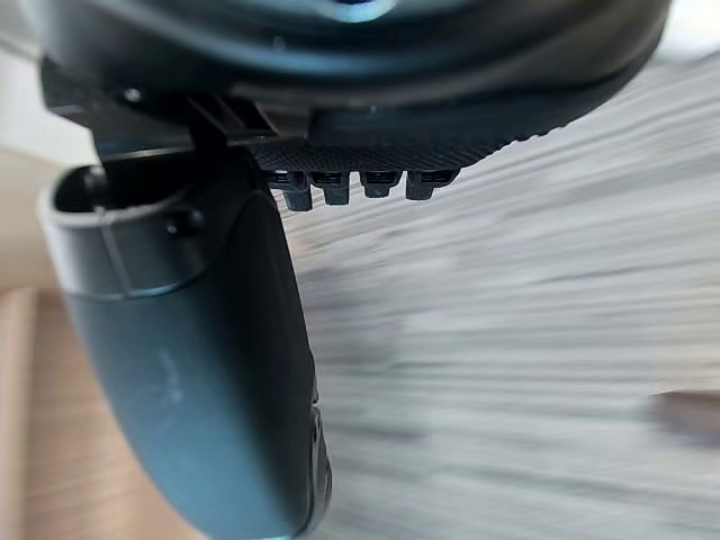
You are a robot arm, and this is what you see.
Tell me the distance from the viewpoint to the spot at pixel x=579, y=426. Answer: 49.3 centimetres.
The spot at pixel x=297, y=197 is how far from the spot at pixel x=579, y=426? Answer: 56.3 centimetres.
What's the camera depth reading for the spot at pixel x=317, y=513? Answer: 7.7 centimetres.
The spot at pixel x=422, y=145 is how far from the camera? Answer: 6.5 centimetres.
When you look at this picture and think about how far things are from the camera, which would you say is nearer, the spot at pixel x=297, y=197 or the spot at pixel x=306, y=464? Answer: The spot at pixel x=306, y=464.
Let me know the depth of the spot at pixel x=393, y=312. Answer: 71.5 centimetres.
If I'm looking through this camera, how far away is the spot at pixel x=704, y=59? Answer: 47.9 centimetres.
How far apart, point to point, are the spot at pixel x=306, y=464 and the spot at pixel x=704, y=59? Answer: 74.7 centimetres.
